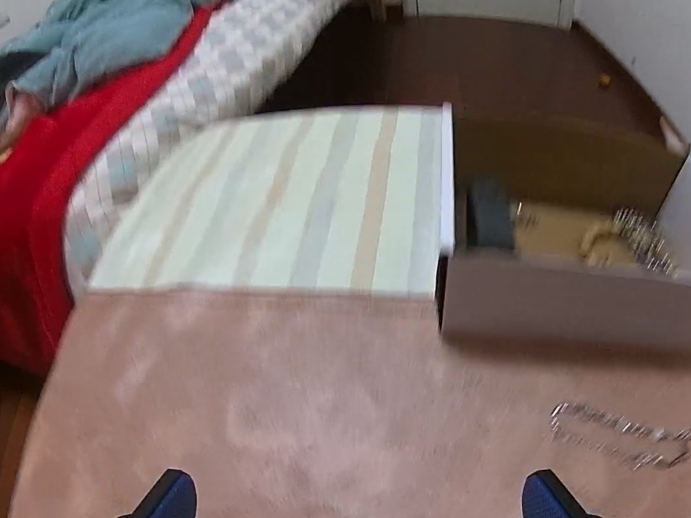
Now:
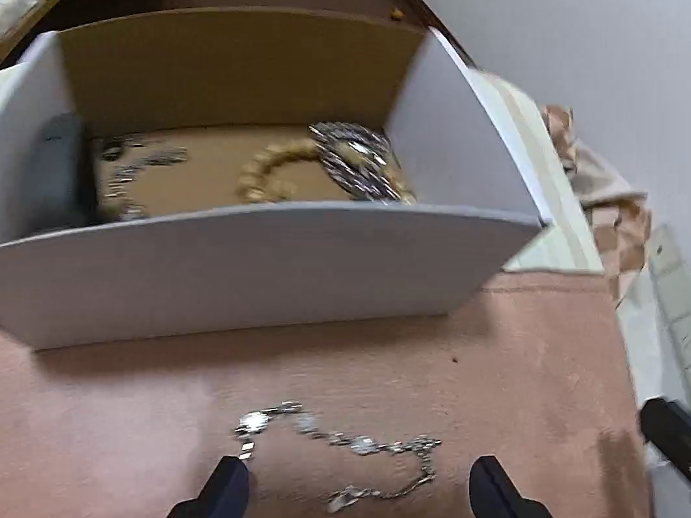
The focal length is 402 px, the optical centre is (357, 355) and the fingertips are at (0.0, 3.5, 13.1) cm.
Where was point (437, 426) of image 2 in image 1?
[688, 428]
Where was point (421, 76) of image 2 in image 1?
[682, 186]
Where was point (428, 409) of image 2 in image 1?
[682, 416]
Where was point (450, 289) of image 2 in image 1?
out of view
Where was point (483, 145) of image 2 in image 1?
out of view
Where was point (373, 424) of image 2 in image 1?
[655, 419]
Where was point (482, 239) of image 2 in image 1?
out of view
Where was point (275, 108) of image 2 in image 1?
[589, 196]
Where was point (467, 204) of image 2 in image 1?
out of view
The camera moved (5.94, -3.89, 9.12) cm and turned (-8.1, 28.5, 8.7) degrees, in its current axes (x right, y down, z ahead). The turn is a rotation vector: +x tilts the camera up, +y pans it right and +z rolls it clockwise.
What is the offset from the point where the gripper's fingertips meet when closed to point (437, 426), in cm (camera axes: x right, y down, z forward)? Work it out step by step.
Match in image 1: (688, 428)
Lens distortion: large, but it mostly cancels out here
With the camera's turn undone = (688, 428) rotated by (8.1, -28.5, -8.7) degrees = (436, 334)
Parallax in y = 334 - 426 = -92 px
Pixels from centre = 334 - 355 = -21 px
Depth = (focal length * move down - pixels from centre * move ahead) / parallax = (402 * (-3.89) - (-21) * 9.12) / (-92) = (-1563.78 - (-191.52)) / (-92) = -1372.26 / (-92) = 14.9 cm
Right of the camera: about 3.1 cm
Down from the camera: about 2.7 cm
Offset = (right, down, depth) - fingertips = (3.1, 2.7, 14.9) - (0.0, 3.5, 13.1) = (3.1, -0.8, 1.8) cm
Between the fingers? no
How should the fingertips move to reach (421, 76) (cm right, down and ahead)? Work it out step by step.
Match in image 1: (682, 186)
Lens distortion: too large to triangulate
Depth by eye: about 15.6 cm
Right of the camera: about 3.1 cm
Down from the camera: about -13.3 cm
Offset = (right, down, depth) - fingertips = (3.1, -13.3, 15.6) - (0.0, 3.5, 13.1) = (3.1, -16.8, 2.5) cm
Between the fingers? no
